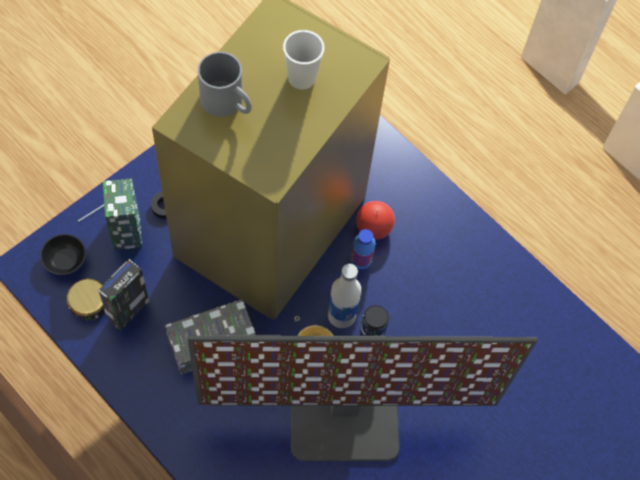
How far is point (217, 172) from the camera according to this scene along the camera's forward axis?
1.941m

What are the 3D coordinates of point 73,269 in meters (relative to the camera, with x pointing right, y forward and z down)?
(-0.529, 2.397, 0.063)

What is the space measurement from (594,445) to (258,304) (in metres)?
0.754

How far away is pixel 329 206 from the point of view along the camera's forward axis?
88.88 inches

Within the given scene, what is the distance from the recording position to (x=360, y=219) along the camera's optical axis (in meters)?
2.431

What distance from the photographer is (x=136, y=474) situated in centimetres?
296.7

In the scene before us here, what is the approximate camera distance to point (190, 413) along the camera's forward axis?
7.493 feet

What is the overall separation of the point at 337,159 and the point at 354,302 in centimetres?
32.5

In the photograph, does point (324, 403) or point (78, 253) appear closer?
point (324, 403)

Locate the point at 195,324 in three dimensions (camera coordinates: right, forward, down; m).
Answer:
(-0.256, 2.299, 0.174)

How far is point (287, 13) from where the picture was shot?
207.5 cm

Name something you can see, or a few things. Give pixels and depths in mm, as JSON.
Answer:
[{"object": "bottle", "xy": [363, 250], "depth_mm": 2365}]

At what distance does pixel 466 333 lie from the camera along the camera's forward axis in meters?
2.390

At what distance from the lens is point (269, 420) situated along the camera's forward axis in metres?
2.286

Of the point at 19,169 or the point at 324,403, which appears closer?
the point at 324,403

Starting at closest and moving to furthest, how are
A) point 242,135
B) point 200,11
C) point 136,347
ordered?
point 242,135 → point 136,347 → point 200,11

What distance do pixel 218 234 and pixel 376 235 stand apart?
41.1 cm

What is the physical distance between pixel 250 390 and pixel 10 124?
1678 mm
